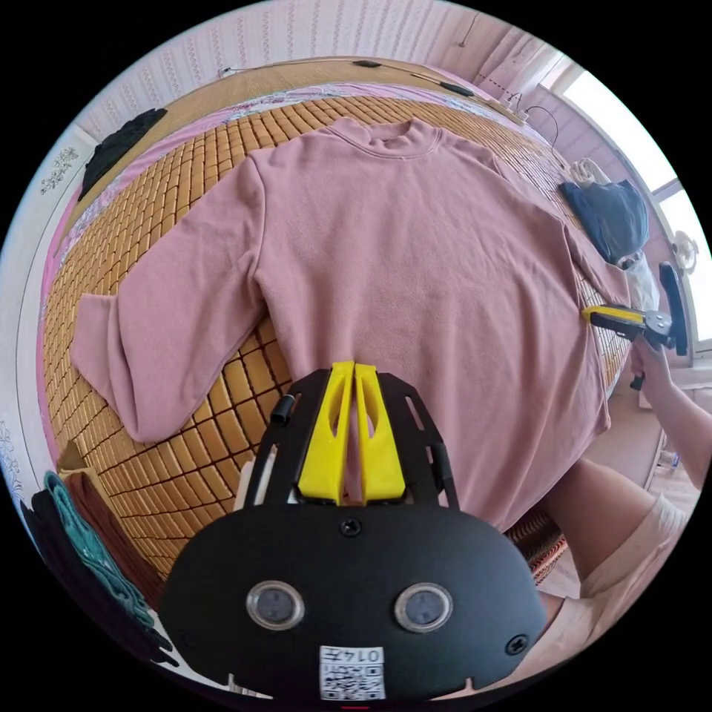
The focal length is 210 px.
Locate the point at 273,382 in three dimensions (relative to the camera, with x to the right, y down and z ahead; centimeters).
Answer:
(-7.4, 1.7, 17.0)

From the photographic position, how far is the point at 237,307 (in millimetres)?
168

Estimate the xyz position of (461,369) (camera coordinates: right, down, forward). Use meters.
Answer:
(0.101, 0.007, 0.192)

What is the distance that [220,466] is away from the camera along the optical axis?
15.7 cm

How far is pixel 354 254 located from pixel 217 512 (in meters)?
0.300

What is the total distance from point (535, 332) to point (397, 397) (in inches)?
9.20

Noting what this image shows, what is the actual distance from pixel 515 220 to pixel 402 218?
21.1cm

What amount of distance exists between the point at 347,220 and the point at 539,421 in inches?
12.44

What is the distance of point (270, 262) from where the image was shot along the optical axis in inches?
6.59

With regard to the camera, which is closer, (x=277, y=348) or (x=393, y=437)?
(x=393, y=437)

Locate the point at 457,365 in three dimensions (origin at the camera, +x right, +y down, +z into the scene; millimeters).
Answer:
(95, 2, 192)

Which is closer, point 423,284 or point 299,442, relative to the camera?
point 299,442

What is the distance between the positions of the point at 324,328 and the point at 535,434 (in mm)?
264

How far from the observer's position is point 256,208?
0.166 m

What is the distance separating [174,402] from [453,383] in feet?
0.880

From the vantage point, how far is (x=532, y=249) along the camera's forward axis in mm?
226

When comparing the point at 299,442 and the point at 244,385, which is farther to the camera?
the point at 244,385

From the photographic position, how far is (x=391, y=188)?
0.203 metres

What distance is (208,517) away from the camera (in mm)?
151

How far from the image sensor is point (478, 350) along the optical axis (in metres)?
0.197

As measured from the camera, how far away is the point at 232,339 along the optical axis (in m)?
0.168
